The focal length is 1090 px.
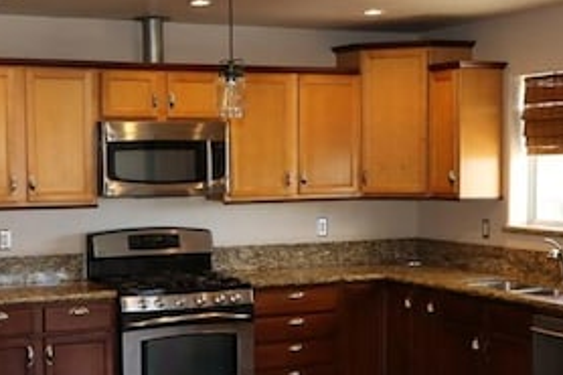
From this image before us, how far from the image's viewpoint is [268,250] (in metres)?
6.91

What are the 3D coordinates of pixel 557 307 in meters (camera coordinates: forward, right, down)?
(5.05, 1.28, 0.55)

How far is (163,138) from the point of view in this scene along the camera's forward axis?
622cm

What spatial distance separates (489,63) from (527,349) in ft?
6.28

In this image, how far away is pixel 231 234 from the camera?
683 cm

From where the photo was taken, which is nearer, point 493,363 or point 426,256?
point 493,363

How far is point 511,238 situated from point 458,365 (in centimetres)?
99

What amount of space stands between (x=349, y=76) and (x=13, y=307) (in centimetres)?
257

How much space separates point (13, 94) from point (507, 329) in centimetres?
288

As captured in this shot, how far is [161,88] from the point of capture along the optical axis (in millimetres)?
6212

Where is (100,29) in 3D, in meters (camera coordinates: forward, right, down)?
(6.45, -1.07, -0.93)

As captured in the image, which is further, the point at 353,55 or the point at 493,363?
the point at 353,55

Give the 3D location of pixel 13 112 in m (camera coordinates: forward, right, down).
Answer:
(5.86, -1.44, -0.40)

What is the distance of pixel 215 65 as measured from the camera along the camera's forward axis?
254 inches

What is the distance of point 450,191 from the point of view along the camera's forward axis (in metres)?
6.49

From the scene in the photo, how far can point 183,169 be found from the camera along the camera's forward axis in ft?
20.8

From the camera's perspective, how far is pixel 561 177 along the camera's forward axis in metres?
6.29

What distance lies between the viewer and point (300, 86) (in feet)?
21.9

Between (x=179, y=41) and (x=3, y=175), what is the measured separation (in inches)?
57.3

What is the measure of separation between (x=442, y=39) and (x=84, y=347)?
3.08 meters

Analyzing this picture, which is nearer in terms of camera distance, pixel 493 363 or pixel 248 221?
pixel 493 363
